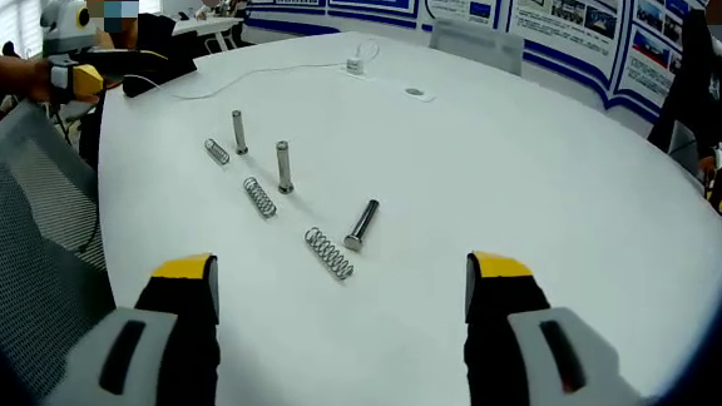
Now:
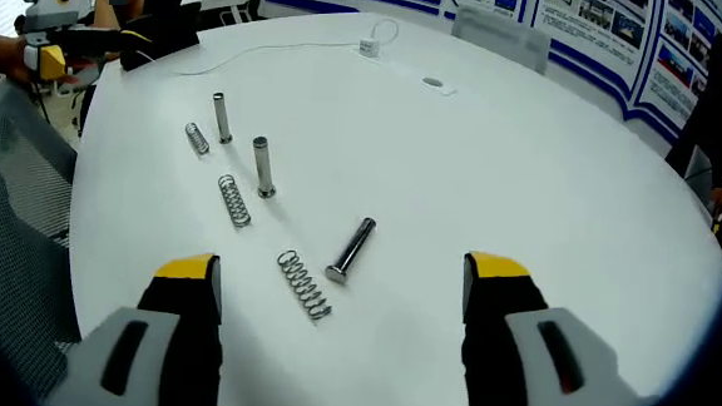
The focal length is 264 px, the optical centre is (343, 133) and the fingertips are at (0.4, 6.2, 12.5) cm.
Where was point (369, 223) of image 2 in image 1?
[373, 204]
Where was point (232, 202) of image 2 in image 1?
[258, 198]
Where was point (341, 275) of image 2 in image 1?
[358, 242]
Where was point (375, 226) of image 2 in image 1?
[378, 206]
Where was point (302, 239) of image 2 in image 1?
[322, 221]
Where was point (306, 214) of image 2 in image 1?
[322, 202]
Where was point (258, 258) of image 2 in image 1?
[286, 240]
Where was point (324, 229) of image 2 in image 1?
[338, 212]
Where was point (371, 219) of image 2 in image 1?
[375, 201]
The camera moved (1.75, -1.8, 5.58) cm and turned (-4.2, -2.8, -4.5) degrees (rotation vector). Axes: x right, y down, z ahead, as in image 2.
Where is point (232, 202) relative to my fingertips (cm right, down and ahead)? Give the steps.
In image 1: (258, 198)
Lens distortion: too large to triangulate
Estimated depth ≈ 20.5 cm
Right of the camera ≈ -9.4 cm
Down from the camera ≈ 5.9 cm
From the fingertips = (right, down, depth) - fingertips = (-9.4, 5.9, 20.5) - (0.4, 6.2, 12.5) = (-9.8, -0.3, 8.0) cm
Would closing now pinch that exact spot? no
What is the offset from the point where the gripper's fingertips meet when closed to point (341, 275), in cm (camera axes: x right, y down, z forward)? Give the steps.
In image 1: (358, 242)
Lens distortion: too large to triangulate
Estimated depth ≈ 15.8 cm
Right of the camera ≈ -0.1 cm
Down from the camera ≈ 9.5 cm
From the fingertips = (right, down, depth) - fingertips = (-0.1, 9.5, 15.8) - (0.4, 6.2, 12.5) = (-0.5, 3.3, 3.3) cm
Would closing now pinch that exact spot? no
